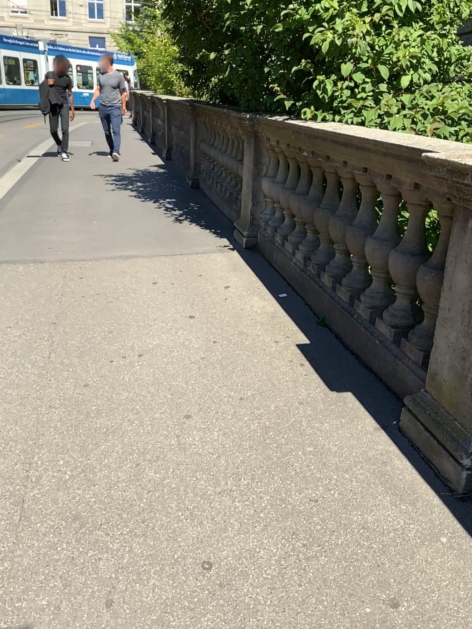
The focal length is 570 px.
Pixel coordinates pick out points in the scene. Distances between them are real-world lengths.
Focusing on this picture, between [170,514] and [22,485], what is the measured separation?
54 cm

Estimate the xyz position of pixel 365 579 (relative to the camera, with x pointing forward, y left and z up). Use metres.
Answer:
(1.59, -0.36, -0.74)

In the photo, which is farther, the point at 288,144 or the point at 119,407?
the point at 288,144

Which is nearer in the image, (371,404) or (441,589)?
(441,589)

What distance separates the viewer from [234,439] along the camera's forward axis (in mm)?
2230

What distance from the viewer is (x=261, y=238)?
15.0 ft

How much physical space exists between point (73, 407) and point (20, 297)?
1.49m

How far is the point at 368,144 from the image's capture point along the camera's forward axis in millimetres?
2465

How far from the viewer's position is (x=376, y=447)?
7.15 ft

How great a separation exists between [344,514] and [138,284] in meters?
2.45

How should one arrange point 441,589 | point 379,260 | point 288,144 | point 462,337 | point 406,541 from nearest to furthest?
point 441,589
point 406,541
point 462,337
point 379,260
point 288,144

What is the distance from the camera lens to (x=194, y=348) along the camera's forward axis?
3017 mm

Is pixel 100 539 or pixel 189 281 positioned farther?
pixel 189 281

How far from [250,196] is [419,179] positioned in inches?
105

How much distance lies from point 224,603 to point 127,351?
1.65 m

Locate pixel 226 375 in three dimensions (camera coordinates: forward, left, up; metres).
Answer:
(2.74, 0.04, -0.29)

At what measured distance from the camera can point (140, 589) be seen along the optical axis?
5.09ft

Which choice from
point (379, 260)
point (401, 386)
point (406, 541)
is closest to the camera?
point (406, 541)

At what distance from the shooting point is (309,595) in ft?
5.04

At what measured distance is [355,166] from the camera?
2.79 metres

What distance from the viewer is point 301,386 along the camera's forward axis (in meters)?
2.64

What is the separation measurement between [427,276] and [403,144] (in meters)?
0.54

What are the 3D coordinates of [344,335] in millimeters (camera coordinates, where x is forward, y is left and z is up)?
(3088, -588, -112)
